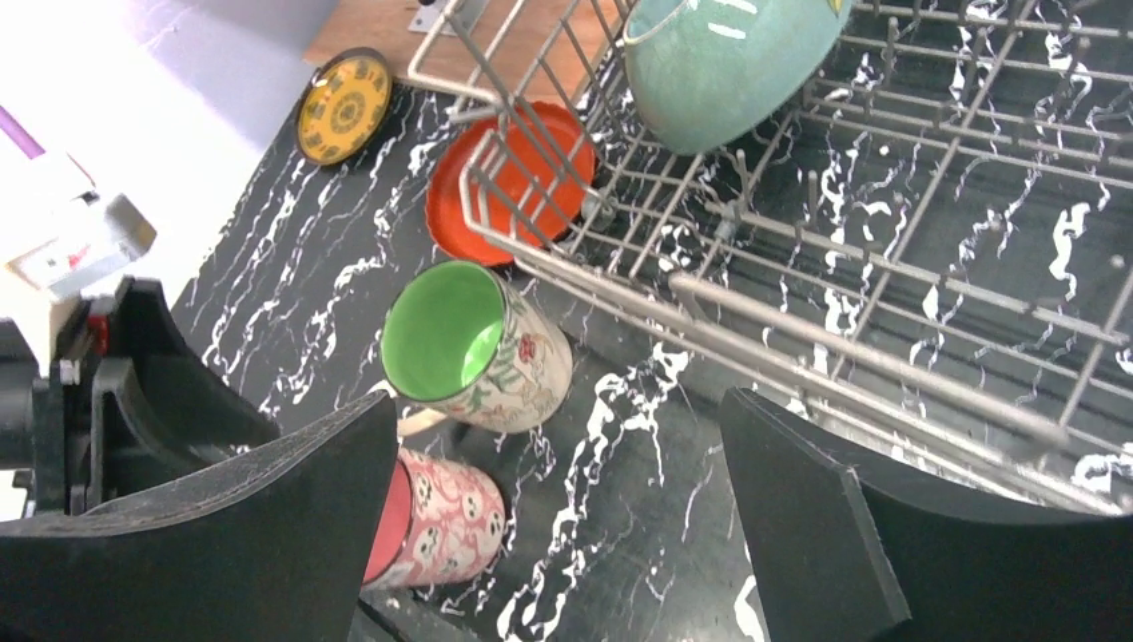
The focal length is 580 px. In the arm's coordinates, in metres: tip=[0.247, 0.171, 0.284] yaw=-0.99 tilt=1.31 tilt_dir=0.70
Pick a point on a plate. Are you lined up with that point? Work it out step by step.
Plate: pixel (446, 224)
Where the gripper would land, going straight down: (726, 507)
Error right in the picture: about -0.230 m
Error up in the picture: about 0.274 m
Picture right, in the arm's axes = (cos(yaw), sin(yaw)) = (cos(-0.99), sin(-0.99)) = (0.549, -0.836)
Picture up, in the arm's axes = (-sin(yaw), cos(yaw)) = (0.836, 0.549)
Move = error right * picture right + error up * picture up = -0.230 * (0.549, -0.836) + 0.274 * (0.836, 0.549) = (0.103, 0.343) m
Goal = tip + move = (0.247, 0.171) + (0.103, 0.343) = (0.350, 0.514) m
Length of the move = sqrt(0.103^2 + 0.343^2) = 0.358 m
Lined up (within 0.02 m)? 0.358 >= 0.02, so no
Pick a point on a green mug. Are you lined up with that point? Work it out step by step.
Green mug: pixel (446, 348)
Where the gripper would land, going straight down: (726, 507)
Error right in the picture: about -0.189 m
Error up in the picture: about 0.123 m
Picture right, in the arm's axes = (cos(yaw), sin(yaw)) = (cos(-0.99), sin(-0.99)) = (0.549, -0.836)
Picture up, in the arm's axes = (-sin(yaw), cos(yaw)) = (0.836, 0.549)
Move = error right * picture right + error up * picture up = -0.189 * (0.549, -0.836) + 0.123 * (0.836, 0.549) = (-0.001, 0.226) m
Goal = tip + move = (0.247, 0.171) + (-0.001, 0.226) = (0.246, 0.397) m
Length of the move = sqrt((-0.001)^2 + 0.226^2) = 0.226 m
Lined up (within 0.02 m)? 0.226 >= 0.02, so no
